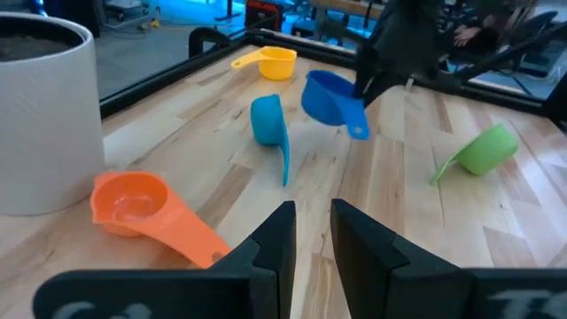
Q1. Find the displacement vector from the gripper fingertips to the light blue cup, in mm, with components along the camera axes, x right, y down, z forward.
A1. [-32, -72, 246]

